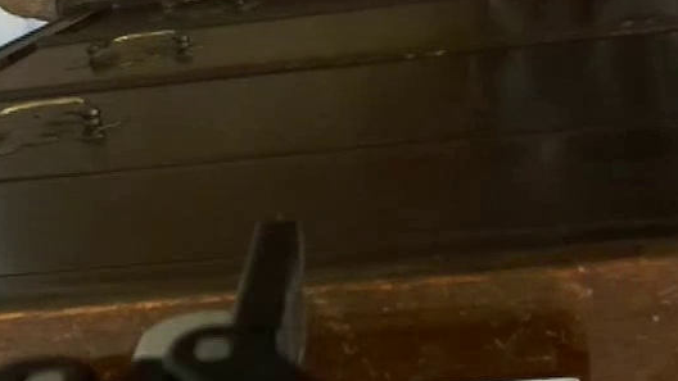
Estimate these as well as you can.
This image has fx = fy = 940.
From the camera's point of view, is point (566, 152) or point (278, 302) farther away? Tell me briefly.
Point (566, 152) is more distant.
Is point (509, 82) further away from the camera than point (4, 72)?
No
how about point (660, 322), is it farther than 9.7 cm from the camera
Yes
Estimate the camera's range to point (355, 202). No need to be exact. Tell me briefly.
The depth is 29 cm.
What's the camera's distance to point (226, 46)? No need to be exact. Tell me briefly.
About 60 cm from the camera.
